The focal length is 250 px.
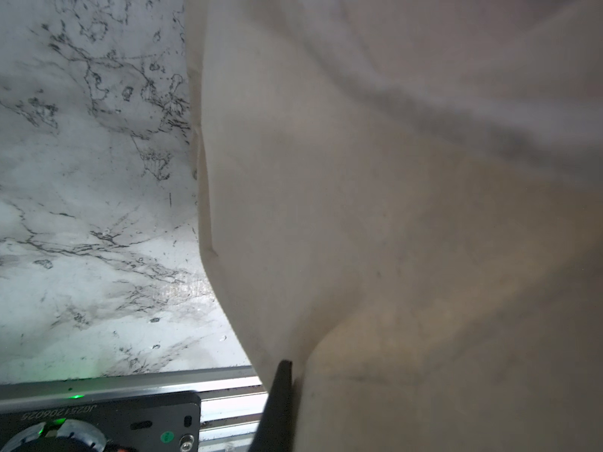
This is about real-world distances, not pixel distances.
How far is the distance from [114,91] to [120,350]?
17.7 cm

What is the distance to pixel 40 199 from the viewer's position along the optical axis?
160 millimetres

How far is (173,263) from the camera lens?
0.637 feet

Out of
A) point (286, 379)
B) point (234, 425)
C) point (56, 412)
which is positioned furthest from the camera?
point (234, 425)

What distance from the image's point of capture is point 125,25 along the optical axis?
161mm

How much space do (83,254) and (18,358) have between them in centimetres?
8.2

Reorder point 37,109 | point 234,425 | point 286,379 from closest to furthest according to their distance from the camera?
point 286,379, point 37,109, point 234,425

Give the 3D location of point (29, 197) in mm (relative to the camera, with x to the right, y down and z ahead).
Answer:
(-177, -17, 158)

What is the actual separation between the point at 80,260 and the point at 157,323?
69 mm

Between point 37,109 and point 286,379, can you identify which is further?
point 37,109

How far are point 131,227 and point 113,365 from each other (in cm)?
10.4

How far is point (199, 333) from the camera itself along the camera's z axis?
210 millimetres

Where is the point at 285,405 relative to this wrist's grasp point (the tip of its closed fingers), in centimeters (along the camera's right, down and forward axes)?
(-0.2, -0.4, -2.4)

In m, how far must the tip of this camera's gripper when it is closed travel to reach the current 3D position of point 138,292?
0.155

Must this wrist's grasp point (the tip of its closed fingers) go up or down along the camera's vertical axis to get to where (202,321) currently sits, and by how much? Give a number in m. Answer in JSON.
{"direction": "down", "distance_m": 0.023}

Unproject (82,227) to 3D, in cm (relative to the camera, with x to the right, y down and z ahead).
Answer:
(-15.2, 0.1, 17.1)

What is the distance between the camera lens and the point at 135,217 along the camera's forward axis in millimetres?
180

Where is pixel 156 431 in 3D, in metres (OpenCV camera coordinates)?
(-0.123, 0.163, 0.207)

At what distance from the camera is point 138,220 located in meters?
0.181

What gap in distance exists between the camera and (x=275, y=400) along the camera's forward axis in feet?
0.237

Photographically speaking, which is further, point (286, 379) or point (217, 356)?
point (217, 356)

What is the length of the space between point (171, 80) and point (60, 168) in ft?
0.298

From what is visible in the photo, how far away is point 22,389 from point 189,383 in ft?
0.366

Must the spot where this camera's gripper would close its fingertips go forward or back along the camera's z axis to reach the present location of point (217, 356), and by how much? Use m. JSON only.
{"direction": "forward", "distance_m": 0.124}

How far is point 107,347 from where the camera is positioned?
188 mm

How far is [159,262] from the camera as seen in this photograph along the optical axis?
19.1 cm
